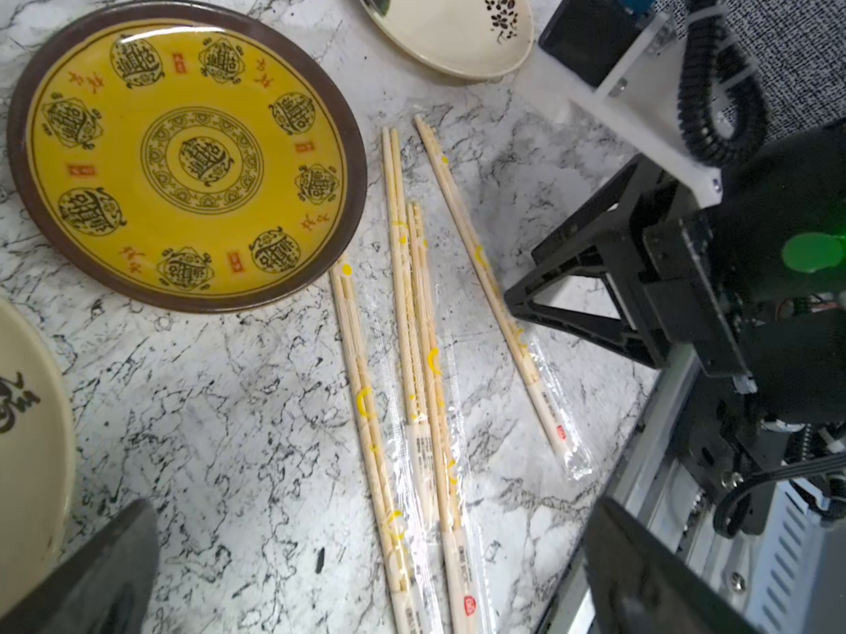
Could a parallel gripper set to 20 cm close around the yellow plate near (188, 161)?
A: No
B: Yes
B
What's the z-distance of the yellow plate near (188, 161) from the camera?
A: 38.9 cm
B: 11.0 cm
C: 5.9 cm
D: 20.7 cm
D
